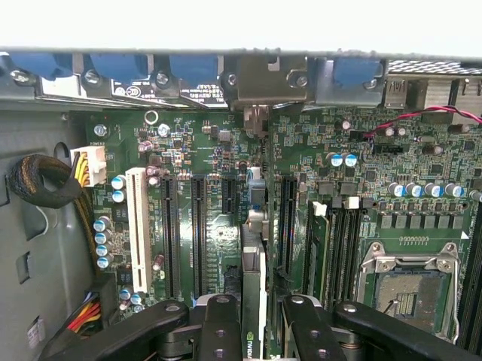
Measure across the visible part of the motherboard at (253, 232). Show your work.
Actual size ≈ 27.1 cm
Edges: (96, 235), (473, 230)
Size in the image = √((473 − 96)² + (235 − 230)²) = 377 px
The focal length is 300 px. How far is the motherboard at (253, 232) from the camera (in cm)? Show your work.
Depth = focal length × actual size / size in the image = 300 × 27.1 / 377 = 21.6 cm
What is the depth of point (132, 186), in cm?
19.1
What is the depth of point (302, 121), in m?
0.197
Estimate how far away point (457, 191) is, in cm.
20.3
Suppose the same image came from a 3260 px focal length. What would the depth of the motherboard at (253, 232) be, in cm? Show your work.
Depth = focal length × actual size / size in the image = 3260 × 27.1 / 377 = 234.3 cm
